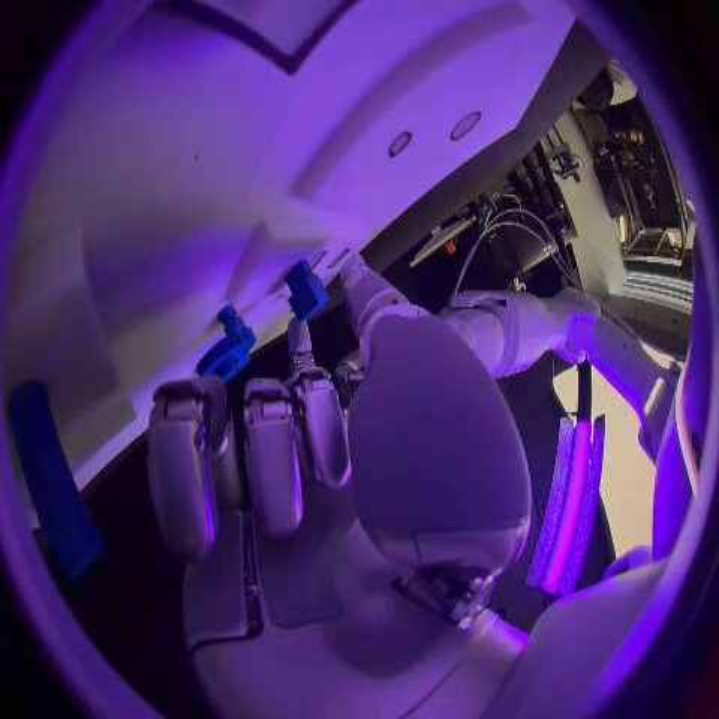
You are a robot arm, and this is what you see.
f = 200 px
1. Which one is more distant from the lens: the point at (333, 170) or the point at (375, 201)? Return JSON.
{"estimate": "point at (375, 201)"}
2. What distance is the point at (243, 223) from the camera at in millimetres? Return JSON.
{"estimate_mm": 65}
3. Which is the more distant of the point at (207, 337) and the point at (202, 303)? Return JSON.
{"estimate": "point at (207, 337)"}
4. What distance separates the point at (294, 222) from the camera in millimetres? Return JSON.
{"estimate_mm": 87}
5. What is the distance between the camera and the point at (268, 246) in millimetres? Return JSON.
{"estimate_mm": 88}
